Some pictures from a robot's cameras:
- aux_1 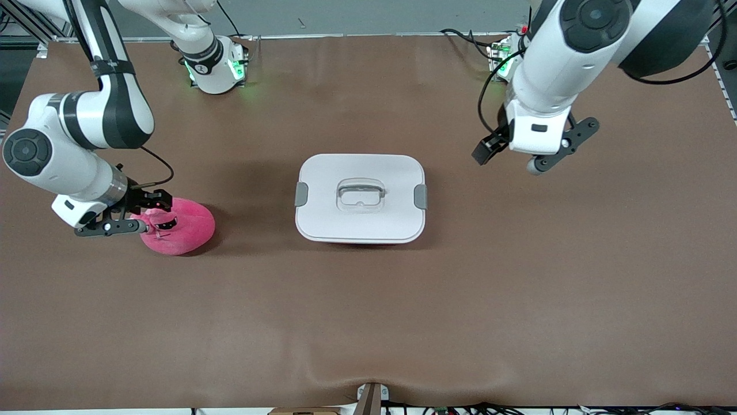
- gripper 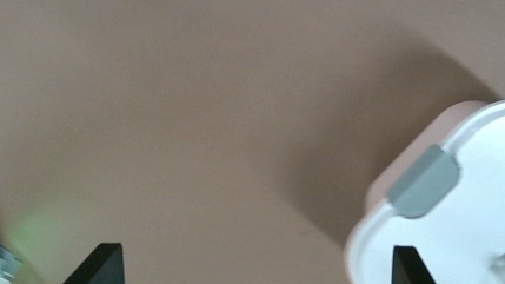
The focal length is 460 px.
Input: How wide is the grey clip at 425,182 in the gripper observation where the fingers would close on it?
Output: 3.6 cm
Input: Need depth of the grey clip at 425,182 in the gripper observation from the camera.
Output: 37.8 cm
